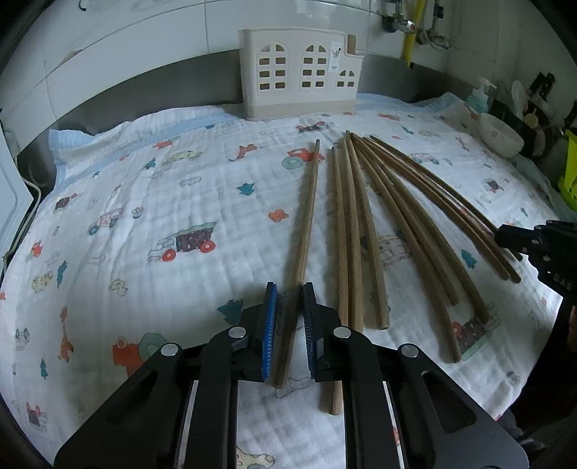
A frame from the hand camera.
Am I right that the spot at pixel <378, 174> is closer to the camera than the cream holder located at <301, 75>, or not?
Yes.
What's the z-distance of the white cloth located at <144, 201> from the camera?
Approx. 18.1 cm.
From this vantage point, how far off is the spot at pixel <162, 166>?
Approx. 22.1 cm.
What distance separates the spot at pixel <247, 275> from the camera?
Approx. 13.5 cm.
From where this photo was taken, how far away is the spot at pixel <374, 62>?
Approx. 34.5 cm.
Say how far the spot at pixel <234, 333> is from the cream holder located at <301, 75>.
Approx. 31.8 cm.
